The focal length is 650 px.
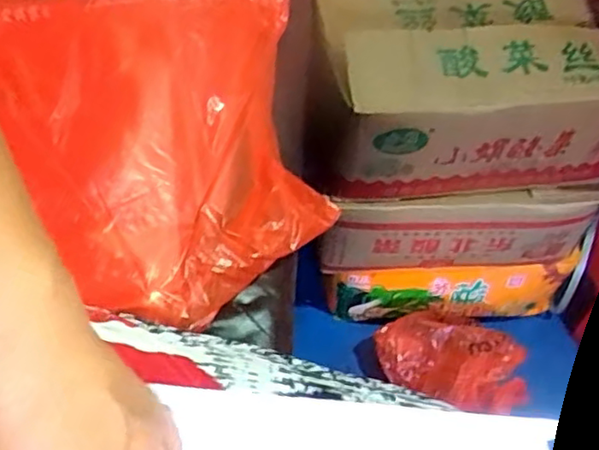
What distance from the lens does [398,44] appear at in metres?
0.76

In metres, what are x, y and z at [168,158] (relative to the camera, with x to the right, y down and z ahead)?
(-0.102, -0.051, 0.502)

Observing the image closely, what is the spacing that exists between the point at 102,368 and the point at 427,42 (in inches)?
24.20

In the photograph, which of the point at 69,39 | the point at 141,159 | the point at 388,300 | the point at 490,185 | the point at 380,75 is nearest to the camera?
the point at 141,159

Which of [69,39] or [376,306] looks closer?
[69,39]

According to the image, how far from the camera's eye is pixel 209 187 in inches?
19.96

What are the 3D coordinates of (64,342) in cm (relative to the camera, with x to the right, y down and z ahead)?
(-9.5, 4.8, 25.9)

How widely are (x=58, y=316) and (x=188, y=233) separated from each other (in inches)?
8.96

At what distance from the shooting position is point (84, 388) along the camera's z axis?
263 millimetres

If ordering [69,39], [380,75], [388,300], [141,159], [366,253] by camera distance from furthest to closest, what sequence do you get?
[388,300] → [366,253] → [380,75] → [69,39] → [141,159]

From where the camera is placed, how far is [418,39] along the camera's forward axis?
770mm

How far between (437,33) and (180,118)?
0.39 metres

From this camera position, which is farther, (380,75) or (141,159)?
(380,75)

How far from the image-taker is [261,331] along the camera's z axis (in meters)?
0.49

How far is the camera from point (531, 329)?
1143 mm

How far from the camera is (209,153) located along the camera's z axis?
52.1 centimetres

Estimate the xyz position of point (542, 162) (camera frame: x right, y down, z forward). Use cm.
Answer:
(30.7, -7.8, 83.7)

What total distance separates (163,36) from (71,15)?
0.283 ft

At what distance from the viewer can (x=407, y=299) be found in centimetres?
104.8

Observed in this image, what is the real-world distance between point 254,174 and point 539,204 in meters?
0.51

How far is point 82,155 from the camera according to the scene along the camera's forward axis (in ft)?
1.62

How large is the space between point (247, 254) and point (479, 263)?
1.944 feet

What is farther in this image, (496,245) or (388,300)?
(388,300)
